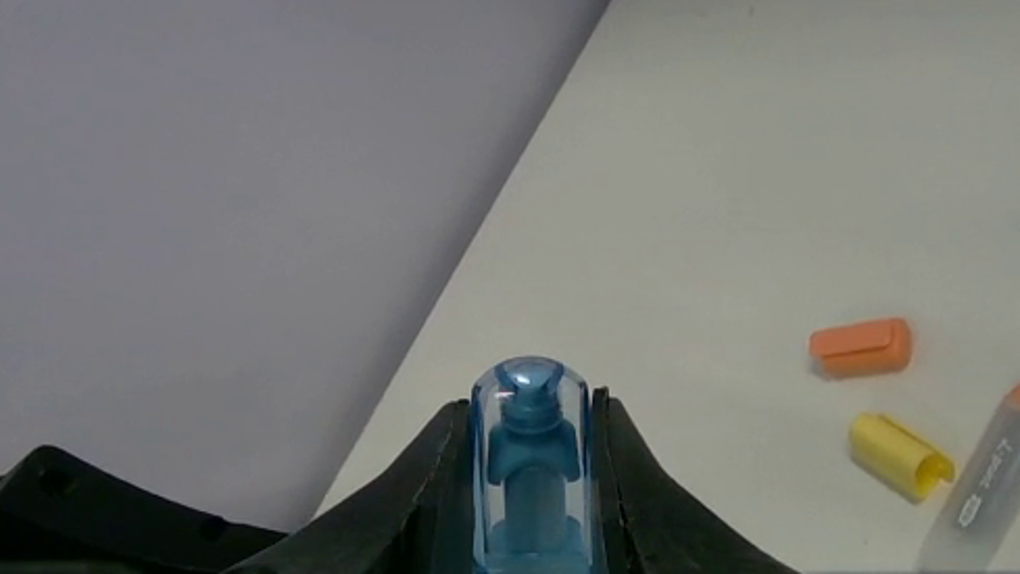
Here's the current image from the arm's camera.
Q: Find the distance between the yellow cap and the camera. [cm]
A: 34.8
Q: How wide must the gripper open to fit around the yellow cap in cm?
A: 2.5
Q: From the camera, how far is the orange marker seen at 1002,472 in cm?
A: 31.9
